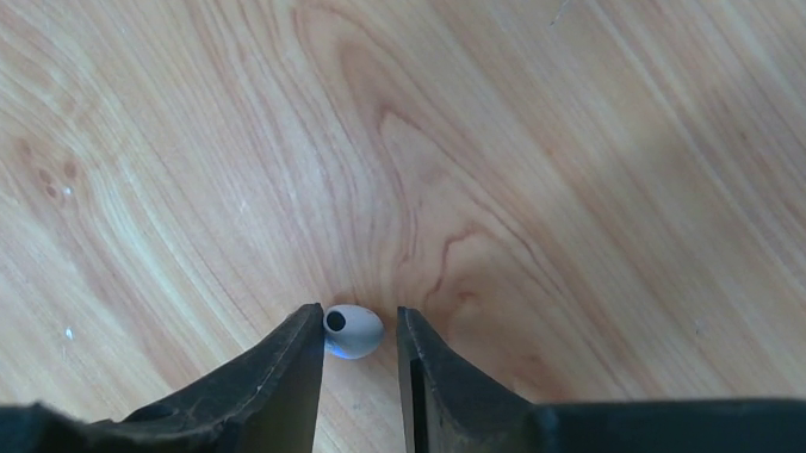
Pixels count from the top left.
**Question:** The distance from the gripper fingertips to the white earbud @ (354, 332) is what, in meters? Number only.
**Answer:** 0.004

